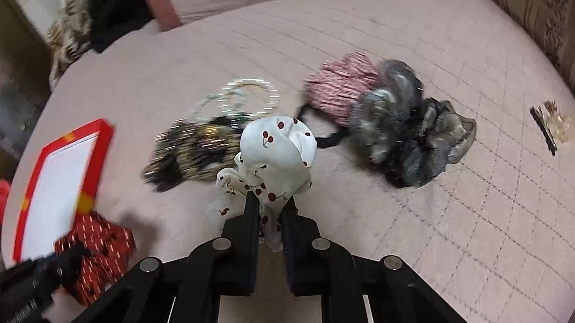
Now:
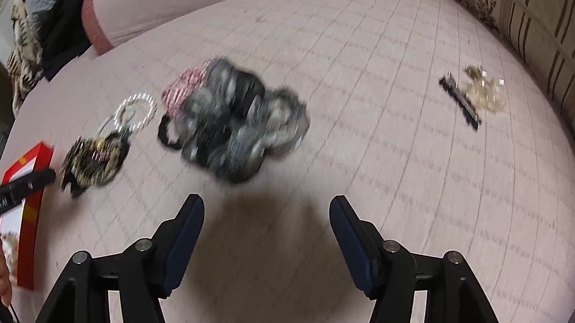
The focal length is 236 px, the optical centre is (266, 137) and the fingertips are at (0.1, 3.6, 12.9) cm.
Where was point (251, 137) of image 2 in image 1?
[445, 147]
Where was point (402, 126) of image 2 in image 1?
[513, 146]
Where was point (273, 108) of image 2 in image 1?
[453, 119]
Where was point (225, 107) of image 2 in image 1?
[410, 113]
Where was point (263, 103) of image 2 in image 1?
[438, 113]
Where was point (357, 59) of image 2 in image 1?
[475, 81]
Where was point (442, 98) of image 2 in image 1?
[533, 125]
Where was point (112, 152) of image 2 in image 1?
[231, 140]
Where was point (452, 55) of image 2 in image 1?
[534, 88]
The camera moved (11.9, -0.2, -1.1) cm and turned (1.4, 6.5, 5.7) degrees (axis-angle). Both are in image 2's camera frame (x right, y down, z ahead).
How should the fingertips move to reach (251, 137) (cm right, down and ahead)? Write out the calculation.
Same point in image 1: (445, 147)
Lens distortion: too large to triangulate
Depth by eye ≈ 15.4 cm
Right of the camera = (x − centre x) × depth / focal length = (251 − 266) × 15.4 / 236 = -1.0 cm
Down from the camera = (y − centre y) × depth / focal length = (137 − 137) × 15.4 / 236 = 0.0 cm
From the fingertips = (right, down, depth) − fingertips = (-1.0, 0.0, 15.4) − (0.1, 3.6, 12.9) = (-1.1, -3.6, 2.5) cm
Between the fingers? no
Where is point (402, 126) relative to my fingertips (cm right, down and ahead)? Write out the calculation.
Same point in image 1: (513, 146)
Lens distortion: too large to triangulate
Depth by eye ≈ 17.5 cm
Right of the camera ≈ 11.4 cm
Down from the camera ≈ -0.9 cm
From the fingertips = (right, down, depth) − fingertips = (11.4, -0.9, 17.5) − (0.1, 3.6, 12.9) = (11.3, -4.5, 4.6) cm
Between the fingers? no
